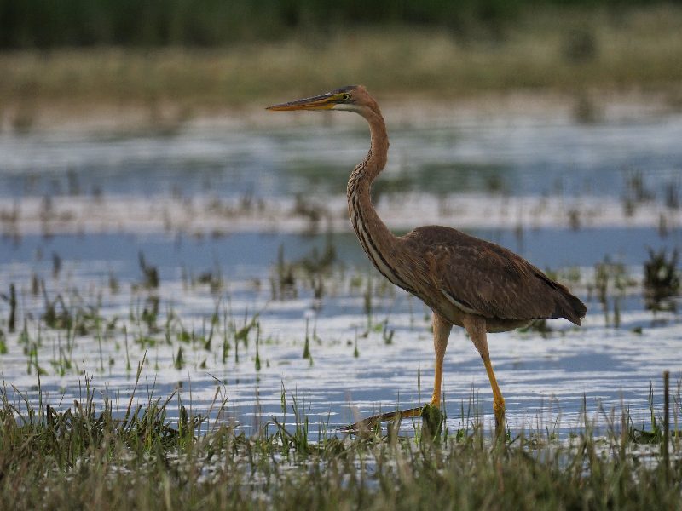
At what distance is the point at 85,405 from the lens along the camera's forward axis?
1413 cm

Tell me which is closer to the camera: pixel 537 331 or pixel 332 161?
pixel 537 331

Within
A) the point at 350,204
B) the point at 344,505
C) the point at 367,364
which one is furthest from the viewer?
the point at 367,364

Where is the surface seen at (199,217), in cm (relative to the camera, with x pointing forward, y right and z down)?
(3356, -159, -42)

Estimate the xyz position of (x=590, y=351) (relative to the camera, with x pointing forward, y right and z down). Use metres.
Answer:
(19.17, 1.59, 0.61)

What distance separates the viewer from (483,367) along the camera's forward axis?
1859cm

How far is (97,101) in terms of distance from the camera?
54187 mm

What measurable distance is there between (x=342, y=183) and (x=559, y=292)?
23.6m

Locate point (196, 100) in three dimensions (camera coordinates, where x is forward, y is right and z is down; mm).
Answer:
(55906, -2695, -2886)

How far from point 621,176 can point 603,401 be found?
23.1m

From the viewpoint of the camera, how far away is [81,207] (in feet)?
117

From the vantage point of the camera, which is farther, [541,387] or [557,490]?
[541,387]

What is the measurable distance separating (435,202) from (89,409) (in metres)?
21.4

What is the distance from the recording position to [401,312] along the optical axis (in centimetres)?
2239

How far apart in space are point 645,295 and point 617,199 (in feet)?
38.9

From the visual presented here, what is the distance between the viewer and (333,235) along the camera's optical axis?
102 feet

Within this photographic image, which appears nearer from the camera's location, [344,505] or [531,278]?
[344,505]

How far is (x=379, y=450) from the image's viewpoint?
41.5 feet

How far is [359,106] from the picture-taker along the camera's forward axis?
51.5 feet

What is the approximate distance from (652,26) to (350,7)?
7717 millimetres

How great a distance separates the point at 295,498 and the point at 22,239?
828 inches

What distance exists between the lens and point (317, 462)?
11992 mm

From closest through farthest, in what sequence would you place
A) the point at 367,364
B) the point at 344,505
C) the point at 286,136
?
the point at 344,505
the point at 367,364
the point at 286,136
